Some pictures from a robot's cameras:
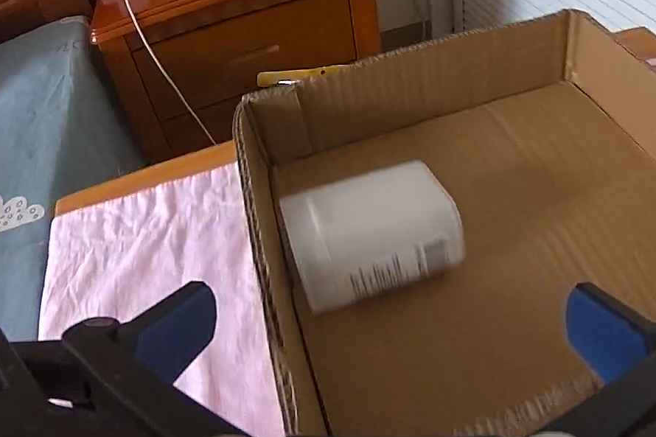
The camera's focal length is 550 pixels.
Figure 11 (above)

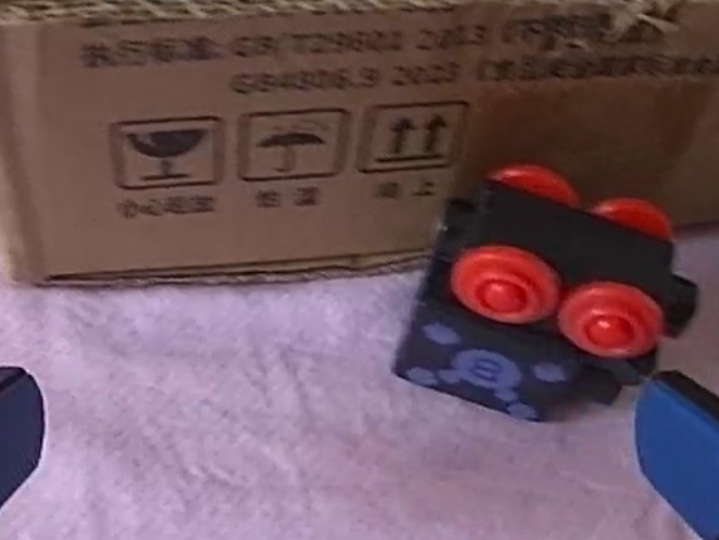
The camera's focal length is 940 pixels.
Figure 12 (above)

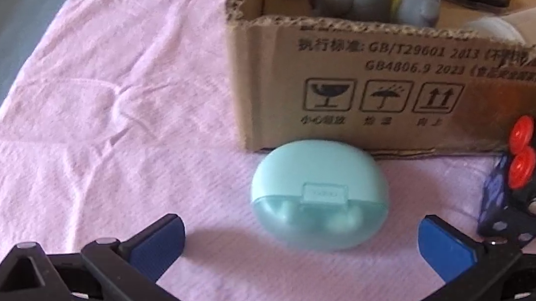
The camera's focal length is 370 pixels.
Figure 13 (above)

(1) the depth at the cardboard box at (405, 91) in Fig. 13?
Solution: 0.147 metres
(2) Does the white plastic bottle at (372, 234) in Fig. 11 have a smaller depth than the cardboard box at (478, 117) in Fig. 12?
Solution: no
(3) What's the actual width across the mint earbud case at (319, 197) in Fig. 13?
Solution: 0.057 metres
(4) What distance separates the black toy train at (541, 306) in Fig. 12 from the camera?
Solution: 0.169 metres
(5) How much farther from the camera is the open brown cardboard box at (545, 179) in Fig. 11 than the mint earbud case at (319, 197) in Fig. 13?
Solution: 0.191 metres
